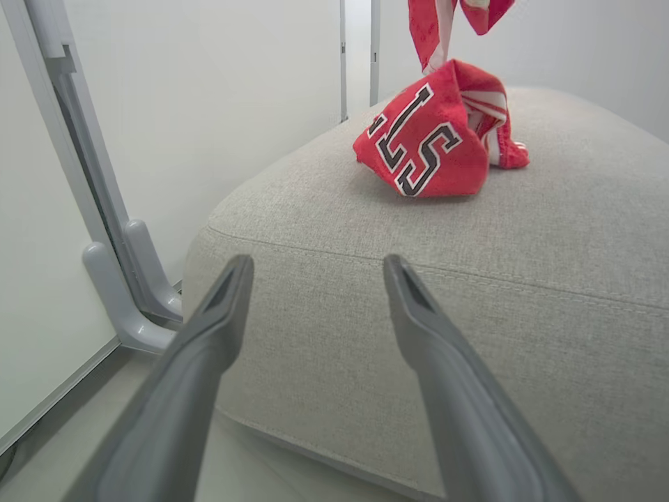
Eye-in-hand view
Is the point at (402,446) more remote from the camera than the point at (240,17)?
No
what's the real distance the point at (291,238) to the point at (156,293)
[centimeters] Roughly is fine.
44
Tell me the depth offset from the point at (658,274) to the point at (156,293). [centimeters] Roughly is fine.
40
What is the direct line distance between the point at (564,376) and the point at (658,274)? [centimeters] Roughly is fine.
8
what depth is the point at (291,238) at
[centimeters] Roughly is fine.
28
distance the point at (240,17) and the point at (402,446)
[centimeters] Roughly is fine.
85
